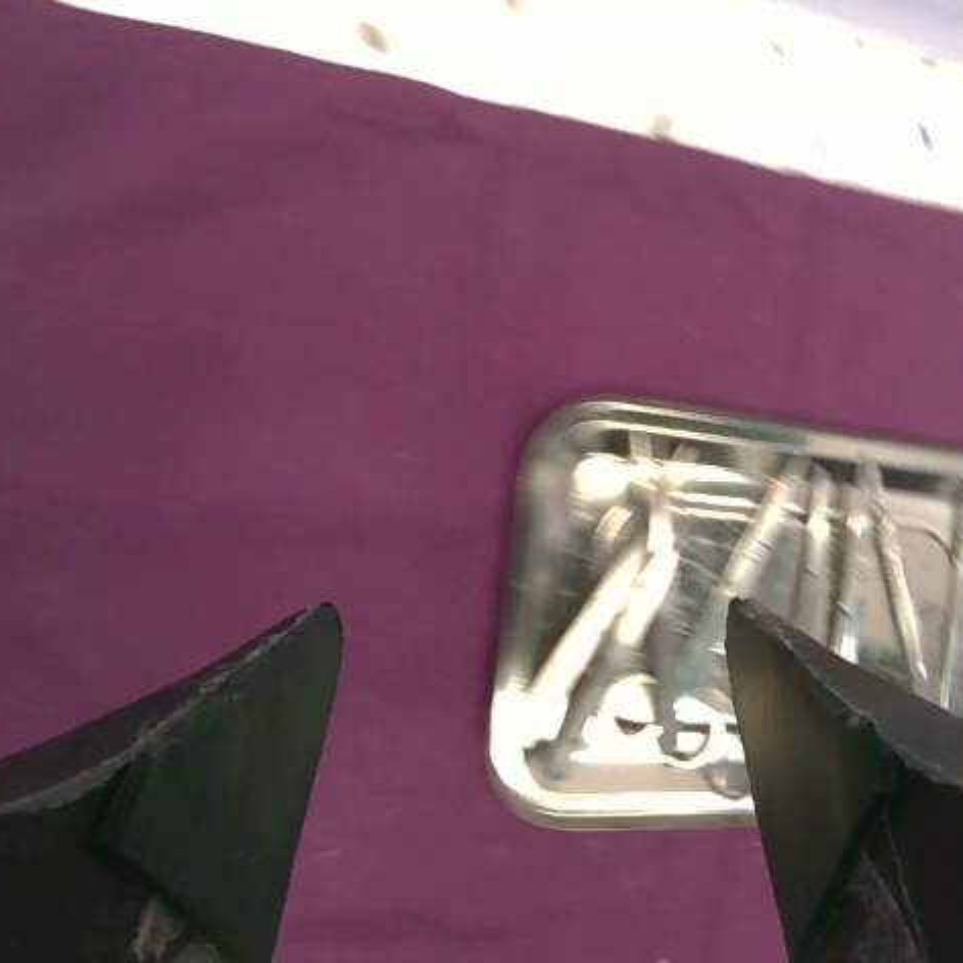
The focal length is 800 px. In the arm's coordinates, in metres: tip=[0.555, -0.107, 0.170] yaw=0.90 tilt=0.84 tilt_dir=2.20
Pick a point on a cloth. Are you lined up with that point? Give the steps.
Cloth: pixel (254, 305)
Spot straight below the gripper: (431, 530)
Gap right in the picture: about -0.059 m
Gap up in the picture: about 0.078 m
Picture right, in the arm's axes = (cos(yaw), sin(yaw)) = (cos(0.90), sin(0.90)) = (0.622, 0.783)
Picture up, in the arm's axes = (-sin(yaw), cos(yaw)) = (-0.783, 0.622)
Move = gap right * picture right + gap up * picture up = -0.059 * (0.622, 0.783) + 0.078 * (-0.783, 0.622) = (-0.098, 0.002) m
New position = tip + move = (0.555, -0.107) + (-0.098, 0.002) = (0.457, -0.105) m
Distance to move = sqrt((-0.098)^2 + 0.002^2) = 0.098 m
Lined up (within 0.02 m)? 0.098 >= 0.02, so no
